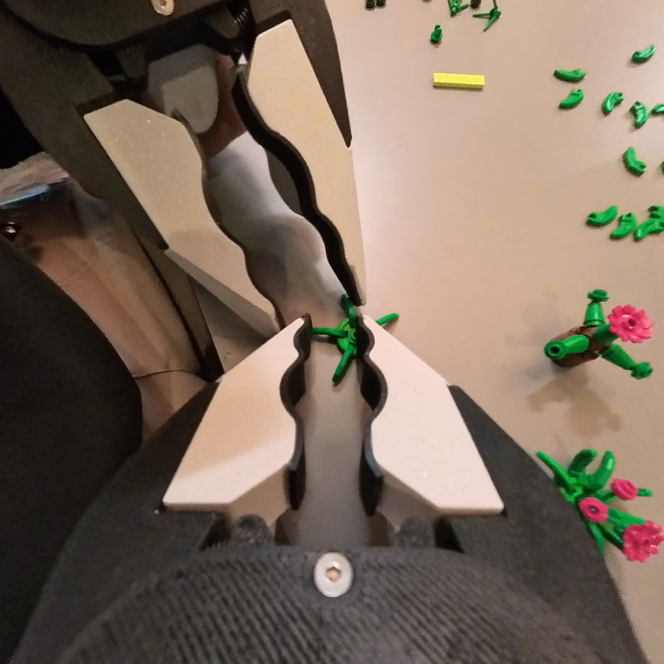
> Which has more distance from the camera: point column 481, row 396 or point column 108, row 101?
point column 481, row 396
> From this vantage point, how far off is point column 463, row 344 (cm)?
15.7 cm
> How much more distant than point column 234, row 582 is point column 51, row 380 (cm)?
8.2 cm
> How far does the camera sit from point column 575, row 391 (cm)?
14.8 cm
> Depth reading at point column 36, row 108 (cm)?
9.3 cm
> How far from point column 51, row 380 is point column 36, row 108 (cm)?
9.2 cm
